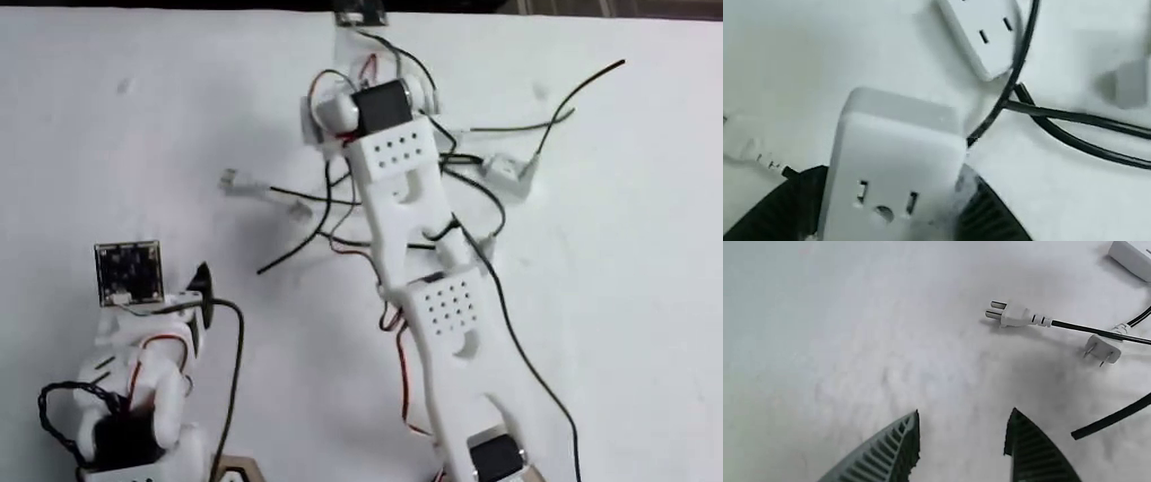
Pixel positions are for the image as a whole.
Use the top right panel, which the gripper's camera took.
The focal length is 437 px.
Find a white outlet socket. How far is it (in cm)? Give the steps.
Location: (879, 153)
Edge pixels: (825, 185), (957, 211)
Apparent span = √((957 − 825)² + (211 − 185)²) = 135 px
Actual span ≈ 3.5 cm
Depth = focal length × actual span ÷ apparent span = 437 × 3.5 ÷ 135 = 11.3 cm
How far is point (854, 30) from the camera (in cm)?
22.9
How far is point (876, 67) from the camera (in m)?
0.227
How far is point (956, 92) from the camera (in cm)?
22.1
